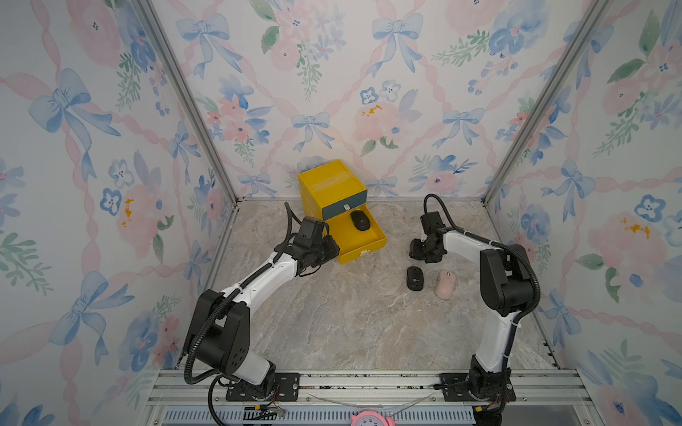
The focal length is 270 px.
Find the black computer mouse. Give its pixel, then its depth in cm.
(415, 274), 97.8 cm
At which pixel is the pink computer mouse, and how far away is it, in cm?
(444, 284), 94.2 cm
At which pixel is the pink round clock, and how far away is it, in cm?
(364, 418), 69.1 cm
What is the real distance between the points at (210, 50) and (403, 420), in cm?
120.0
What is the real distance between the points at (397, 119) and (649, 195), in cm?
70.4
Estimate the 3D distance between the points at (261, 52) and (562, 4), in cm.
85.4
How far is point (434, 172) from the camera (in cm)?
116.3
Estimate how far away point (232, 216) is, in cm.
122.4
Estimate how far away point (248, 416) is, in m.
0.743
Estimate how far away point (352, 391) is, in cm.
75.8
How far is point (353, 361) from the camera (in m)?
0.807
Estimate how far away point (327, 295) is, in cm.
94.1
